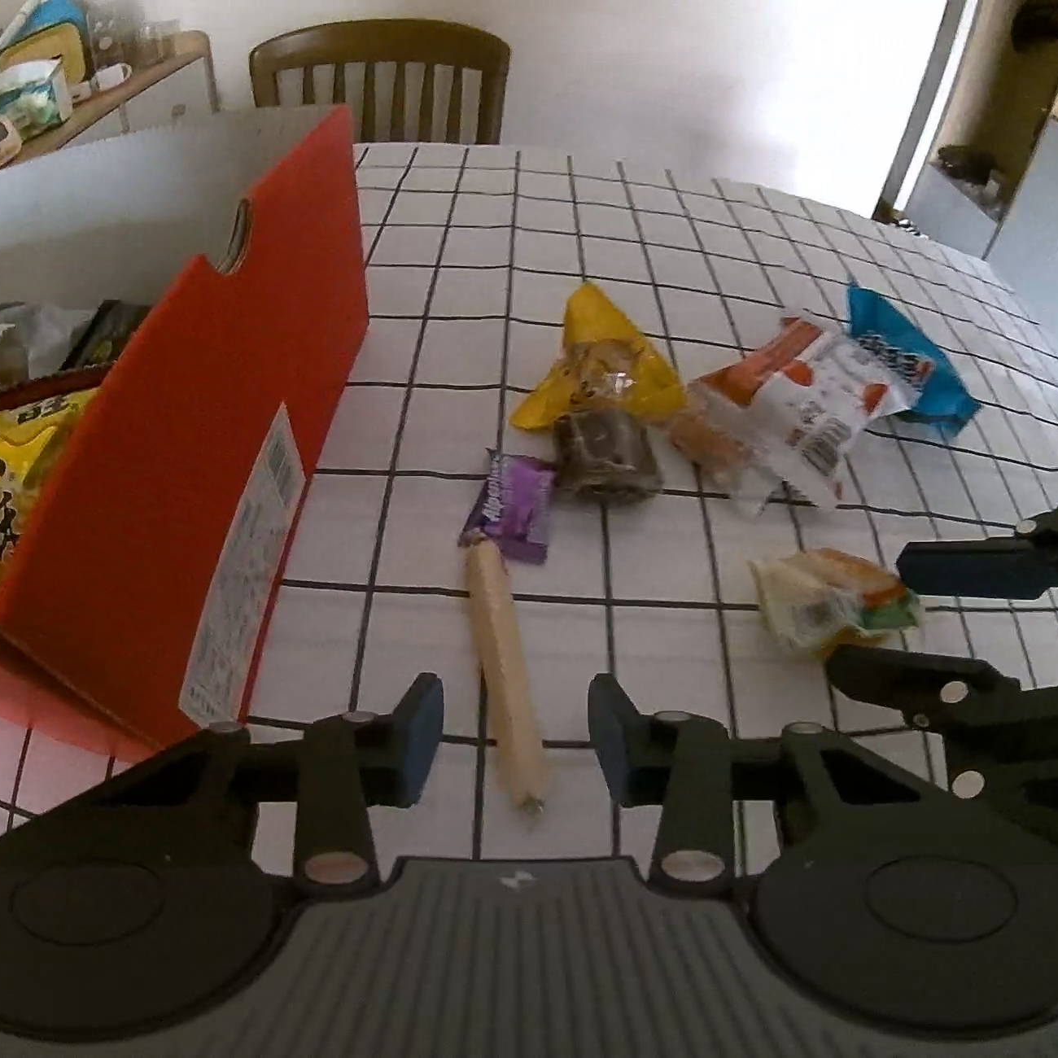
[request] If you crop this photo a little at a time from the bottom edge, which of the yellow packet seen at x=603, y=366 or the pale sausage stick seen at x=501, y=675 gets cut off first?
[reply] the pale sausage stick
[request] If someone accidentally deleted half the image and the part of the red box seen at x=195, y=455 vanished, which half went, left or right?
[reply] left
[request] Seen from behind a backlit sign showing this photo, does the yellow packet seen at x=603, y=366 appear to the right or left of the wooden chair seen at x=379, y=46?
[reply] left
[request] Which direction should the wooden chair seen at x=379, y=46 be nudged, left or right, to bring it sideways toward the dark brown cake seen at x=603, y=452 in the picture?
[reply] right
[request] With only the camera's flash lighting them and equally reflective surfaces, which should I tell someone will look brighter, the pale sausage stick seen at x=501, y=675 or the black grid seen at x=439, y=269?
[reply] the pale sausage stick
